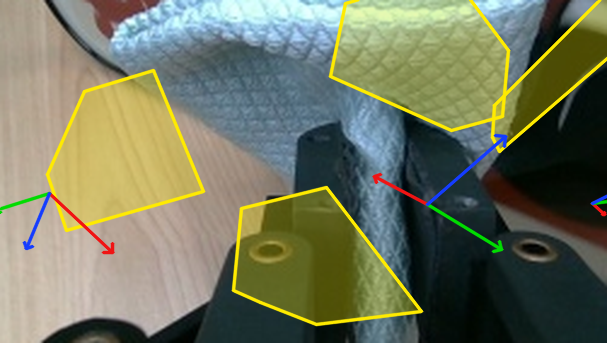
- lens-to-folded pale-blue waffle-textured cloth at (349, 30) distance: 7.9 cm
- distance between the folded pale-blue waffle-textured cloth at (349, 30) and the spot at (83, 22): 12.2 cm
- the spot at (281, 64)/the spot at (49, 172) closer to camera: the spot at (281, 64)
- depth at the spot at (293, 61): 9.3 cm
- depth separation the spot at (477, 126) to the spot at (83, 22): 8.1 cm
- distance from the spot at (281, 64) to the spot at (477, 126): 3.6 cm
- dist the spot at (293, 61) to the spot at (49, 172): 11.8 cm
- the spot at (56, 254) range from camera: 16.1 cm
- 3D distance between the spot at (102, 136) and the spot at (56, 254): 4.0 cm
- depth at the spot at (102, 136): 17.6 cm
